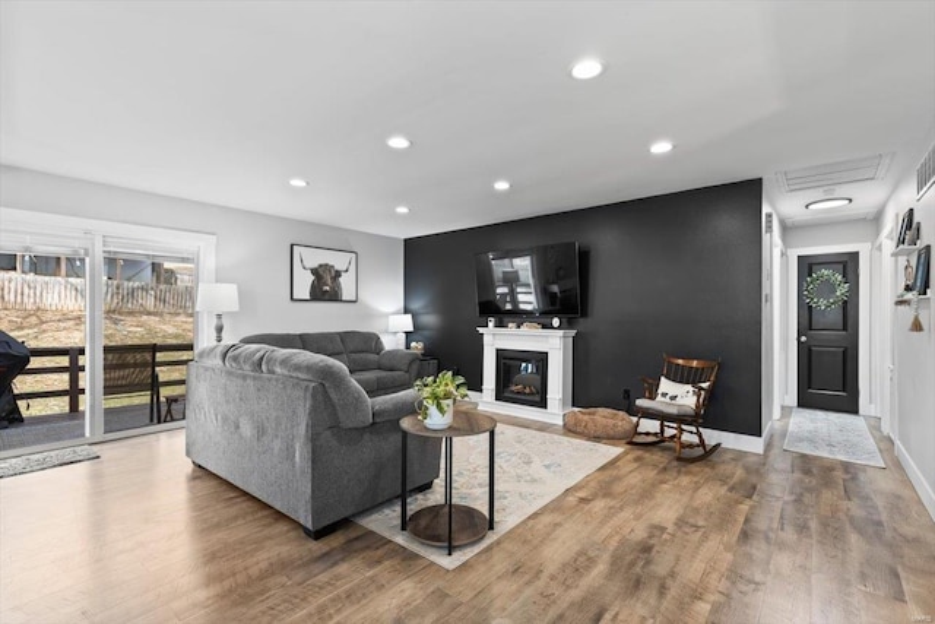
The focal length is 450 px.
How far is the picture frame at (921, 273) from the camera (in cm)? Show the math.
Opposite edges: (923, 246), (920, 295)
Physical size ≈ 32.6 cm
Apparent size = √((923 − 920)² + (295 − 246)²) = 49 px
Distance = focal length × physical size ÷ apparent size = 450 × 32.6 ÷ 49 = 299.4 cm
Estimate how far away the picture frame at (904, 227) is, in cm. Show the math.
Opposite edges: (910, 207), (901, 246)
Physical size ≈ 30.5 cm
Apparent size = √((910 − 901)² + (246 − 207)²) = 40 px
Distance = focal length × physical size ÷ apparent size = 450 × 30.5 ÷ 40 = 343.1 cm
